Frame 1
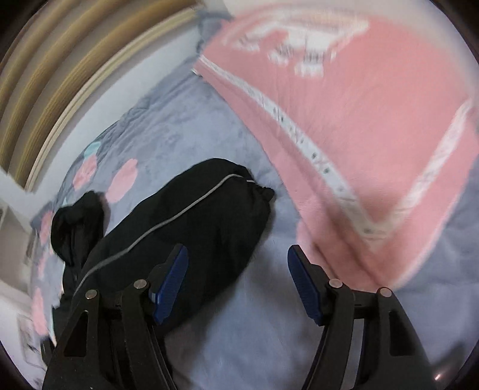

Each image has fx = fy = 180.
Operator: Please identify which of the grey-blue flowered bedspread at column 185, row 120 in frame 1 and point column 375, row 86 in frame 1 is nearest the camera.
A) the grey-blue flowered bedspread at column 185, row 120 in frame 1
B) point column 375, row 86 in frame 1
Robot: B) point column 375, row 86 in frame 1
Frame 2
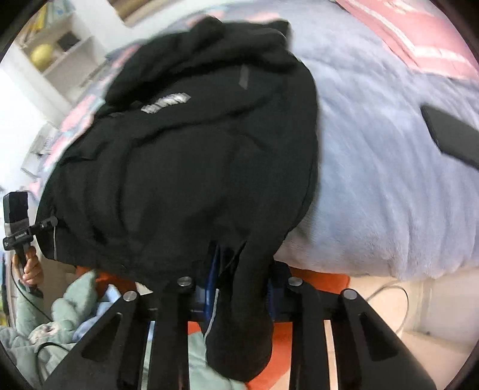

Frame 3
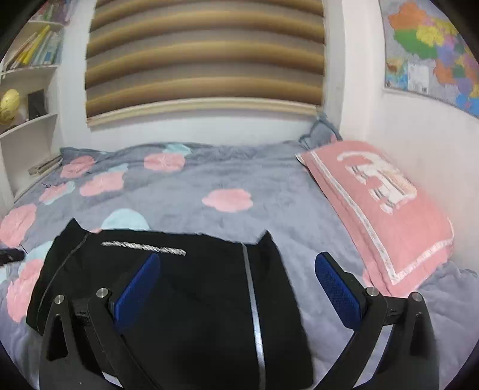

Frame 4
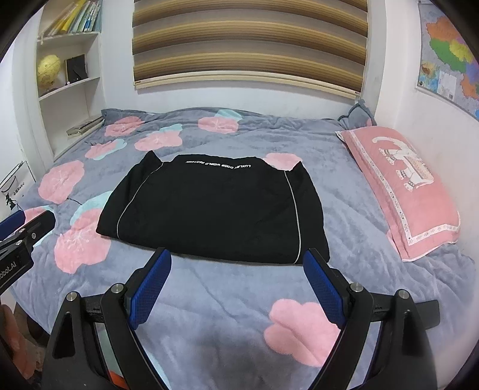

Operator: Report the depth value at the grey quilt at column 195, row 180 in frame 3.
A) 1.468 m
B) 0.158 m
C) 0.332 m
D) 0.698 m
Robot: D) 0.698 m
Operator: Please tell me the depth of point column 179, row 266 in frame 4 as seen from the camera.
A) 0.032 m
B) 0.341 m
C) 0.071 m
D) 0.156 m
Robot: B) 0.341 m
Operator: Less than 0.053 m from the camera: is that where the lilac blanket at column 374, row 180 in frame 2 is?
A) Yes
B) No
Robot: B) No
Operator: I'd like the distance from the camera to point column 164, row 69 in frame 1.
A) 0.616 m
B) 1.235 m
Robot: A) 0.616 m
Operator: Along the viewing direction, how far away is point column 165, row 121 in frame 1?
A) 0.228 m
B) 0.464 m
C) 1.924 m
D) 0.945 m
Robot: B) 0.464 m
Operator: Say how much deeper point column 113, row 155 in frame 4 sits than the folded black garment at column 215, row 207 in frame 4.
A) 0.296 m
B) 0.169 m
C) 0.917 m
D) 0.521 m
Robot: A) 0.296 m
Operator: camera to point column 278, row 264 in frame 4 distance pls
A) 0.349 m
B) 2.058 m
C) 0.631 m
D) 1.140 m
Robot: A) 0.349 m
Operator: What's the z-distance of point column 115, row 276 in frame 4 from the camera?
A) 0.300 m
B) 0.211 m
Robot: A) 0.300 m
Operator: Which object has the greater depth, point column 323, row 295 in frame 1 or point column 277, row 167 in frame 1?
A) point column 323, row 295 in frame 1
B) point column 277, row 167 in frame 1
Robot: B) point column 277, row 167 in frame 1
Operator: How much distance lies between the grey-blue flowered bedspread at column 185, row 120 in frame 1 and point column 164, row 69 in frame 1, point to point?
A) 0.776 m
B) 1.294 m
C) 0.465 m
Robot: C) 0.465 m
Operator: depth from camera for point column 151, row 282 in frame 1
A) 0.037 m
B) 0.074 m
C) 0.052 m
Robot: B) 0.074 m
